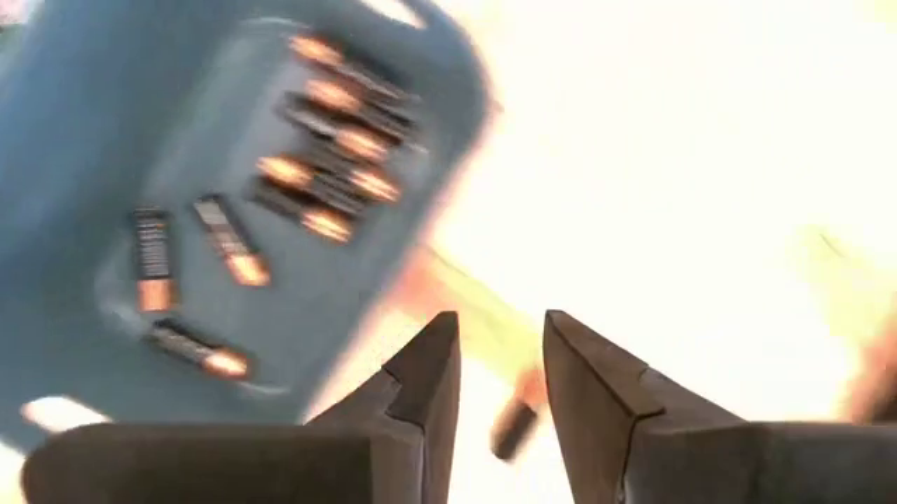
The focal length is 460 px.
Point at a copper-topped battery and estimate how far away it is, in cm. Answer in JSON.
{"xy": [303, 210], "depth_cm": 21.5}
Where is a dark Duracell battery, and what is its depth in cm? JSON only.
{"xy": [222, 361], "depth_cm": 22.0}
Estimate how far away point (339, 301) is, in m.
0.23
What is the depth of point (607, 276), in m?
0.24
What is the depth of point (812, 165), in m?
0.23
